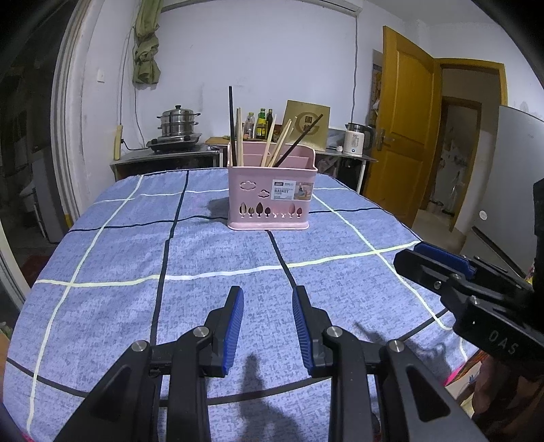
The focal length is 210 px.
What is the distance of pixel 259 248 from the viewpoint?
310 millimetres

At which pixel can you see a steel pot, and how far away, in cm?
(179,122), 112.2 cm

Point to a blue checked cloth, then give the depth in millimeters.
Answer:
(136, 272), 237 millimeters

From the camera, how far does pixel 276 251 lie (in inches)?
12.18

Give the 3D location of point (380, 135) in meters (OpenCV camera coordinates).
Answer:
(0.851, -0.787, 1.306)

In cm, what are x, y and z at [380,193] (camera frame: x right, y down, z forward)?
(94.6, -37.9, 157.8)

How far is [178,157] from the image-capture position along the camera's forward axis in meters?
1.104

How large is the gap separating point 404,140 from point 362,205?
4.741ft

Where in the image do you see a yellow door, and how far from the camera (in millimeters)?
(405, 118), 1249 millimeters

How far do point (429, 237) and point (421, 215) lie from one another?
2.519 feet

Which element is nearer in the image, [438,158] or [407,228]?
[407,228]

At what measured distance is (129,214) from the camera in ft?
1.215

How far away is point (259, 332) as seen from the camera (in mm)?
192

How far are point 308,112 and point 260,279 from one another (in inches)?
47.78

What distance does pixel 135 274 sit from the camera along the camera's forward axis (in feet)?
0.765

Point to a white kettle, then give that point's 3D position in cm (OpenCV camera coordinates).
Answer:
(355, 137), at (59.4, -69.3, 123.5)

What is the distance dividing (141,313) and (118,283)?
0.068 metres

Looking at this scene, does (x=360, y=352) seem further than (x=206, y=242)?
No

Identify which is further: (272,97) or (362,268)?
(272,97)

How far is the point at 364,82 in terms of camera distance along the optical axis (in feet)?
4.506

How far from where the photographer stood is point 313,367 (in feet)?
0.202
